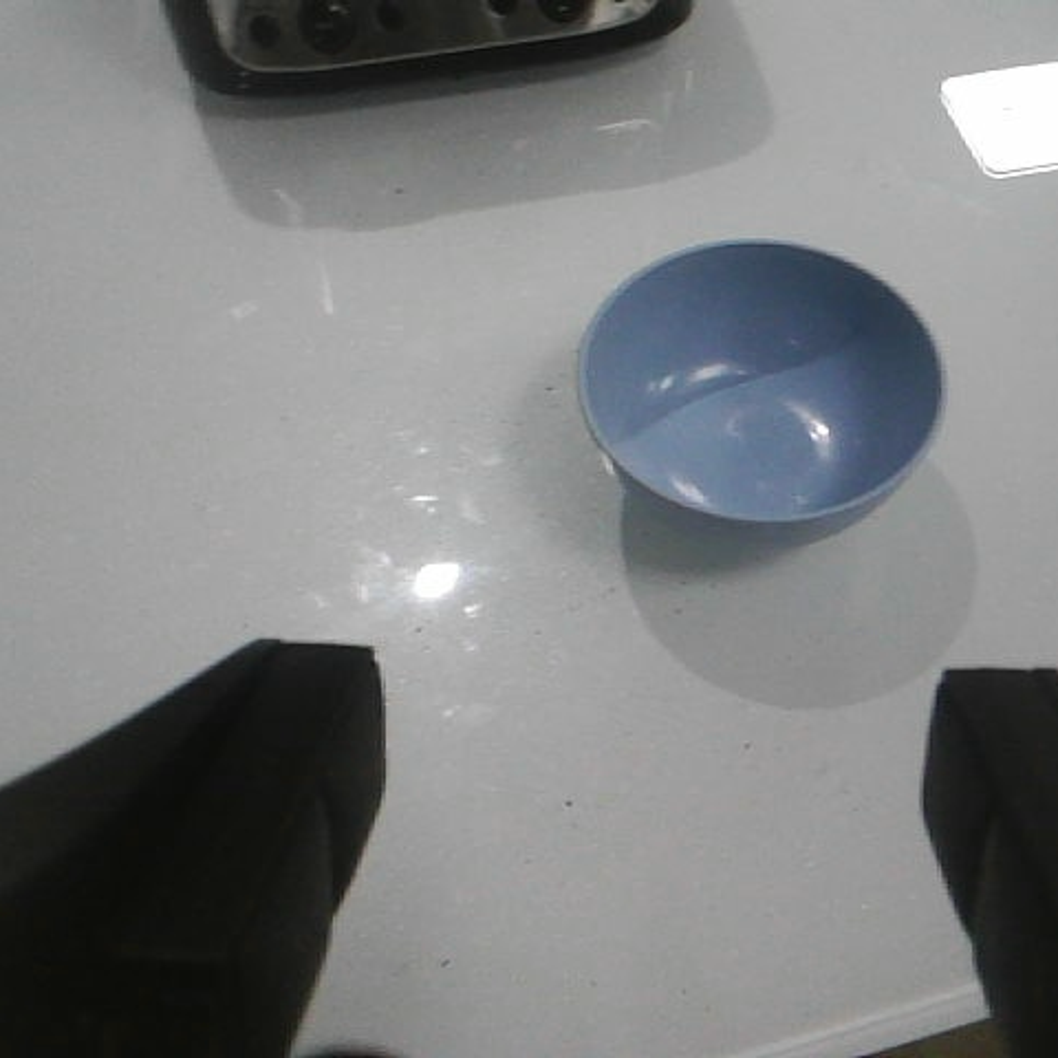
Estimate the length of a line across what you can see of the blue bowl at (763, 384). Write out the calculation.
True size ≈ 13.3 cm
Opposite edges: (580, 384), (942, 384)
Size in the image = 942 - 580 = 362 px
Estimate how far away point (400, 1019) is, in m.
0.324
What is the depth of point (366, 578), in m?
0.408
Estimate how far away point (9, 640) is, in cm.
39.4
